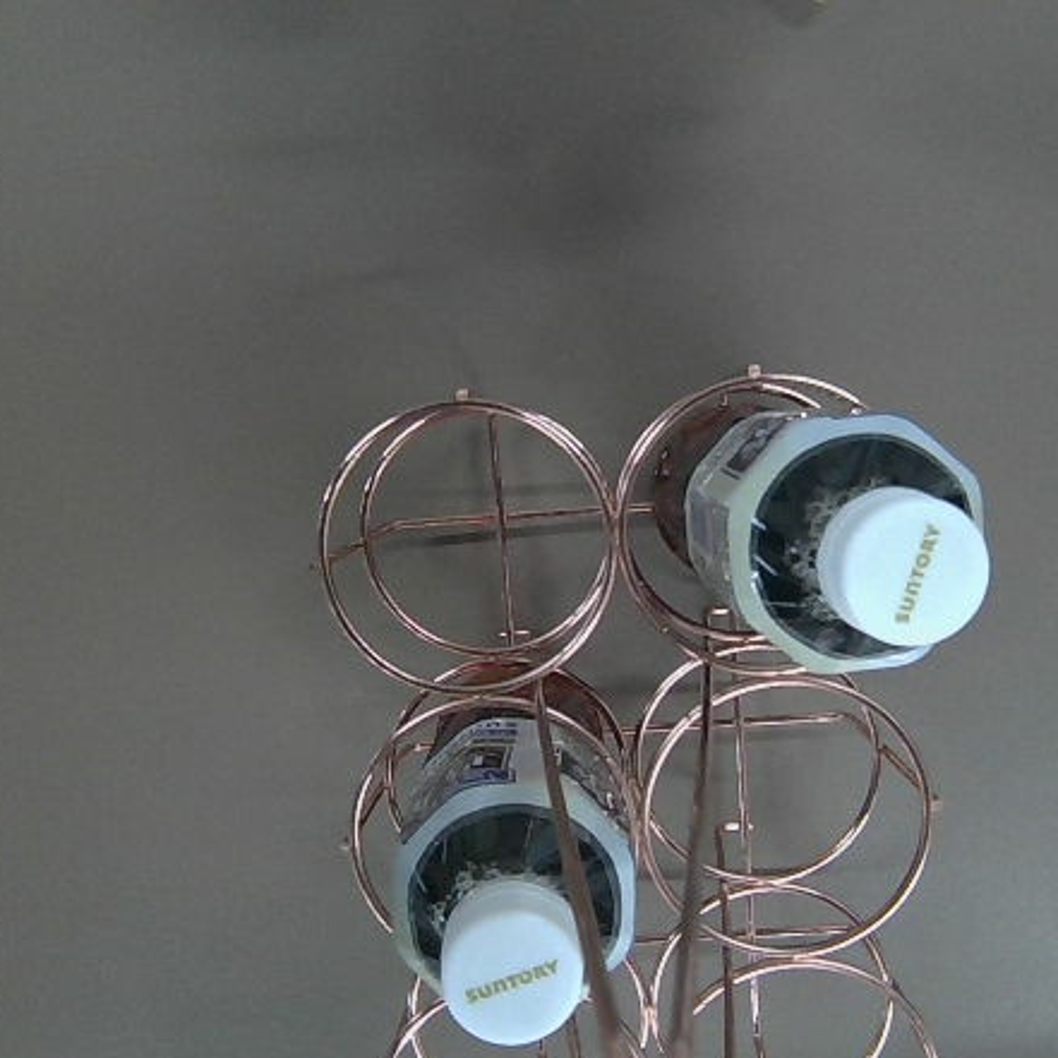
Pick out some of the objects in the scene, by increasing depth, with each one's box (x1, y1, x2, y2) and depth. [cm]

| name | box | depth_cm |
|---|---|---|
| bottle with white cap | [393, 672, 636, 1046] | 25.8 |
| bottle with white cap | [660, 410, 988, 674] | 25.9 |

